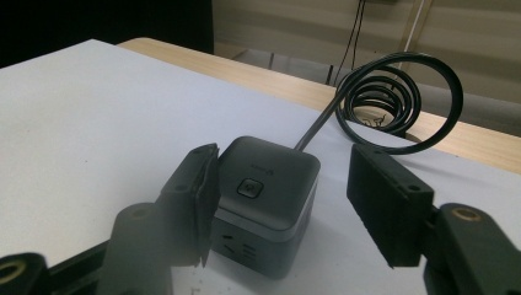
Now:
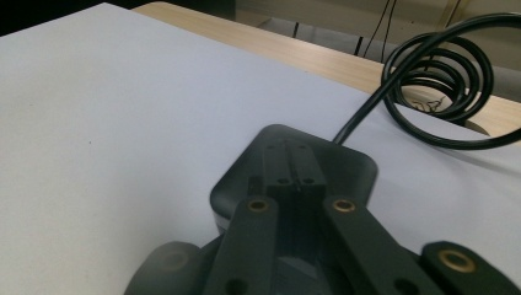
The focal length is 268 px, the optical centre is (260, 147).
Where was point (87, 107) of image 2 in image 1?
[82, 131]
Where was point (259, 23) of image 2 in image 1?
[237, 54]
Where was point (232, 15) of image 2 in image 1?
[211, 48]
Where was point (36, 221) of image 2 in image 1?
[41, 227]
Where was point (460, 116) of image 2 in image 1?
[398, 129]
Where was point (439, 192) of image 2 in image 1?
hidden
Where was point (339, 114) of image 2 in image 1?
[301, 131]
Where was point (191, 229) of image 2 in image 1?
hidden
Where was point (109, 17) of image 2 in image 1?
[97, 52]
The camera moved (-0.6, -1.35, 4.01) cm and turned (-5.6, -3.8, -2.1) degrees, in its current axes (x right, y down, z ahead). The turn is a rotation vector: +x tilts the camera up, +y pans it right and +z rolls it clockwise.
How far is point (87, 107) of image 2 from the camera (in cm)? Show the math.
Same point in image 1: (82, 131)
Lens distortion: small
Without the rotation = (82, 131) rotated by (5.6, 3.8, 2.1) degrees = (106, 100)
Parallax in x = 106 − 87 = 19 px
Pixels from centre = 106 − 260 = -154 px
Depth = (focal length × move right − pixels from centre × move ahead) ÷ parallax = (268 × (-0.6) − (-154) × 4.01) ÷ 19 = (-160.8 − (-617.54)) ÷ 19 = 456.74 ÷ 19 = 24.0 cm
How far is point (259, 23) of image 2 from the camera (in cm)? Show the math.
Same point in image 1: (237, 54)
Lens distortion: small
Without the rotation = (237, 54) rotated by (5.6, 3.8, 2.1) degrees = (258, 23)
Parallax in x = 258 − 259 = -1 px, too small to triangulate
Depth by eye ≈ 157.5 cm
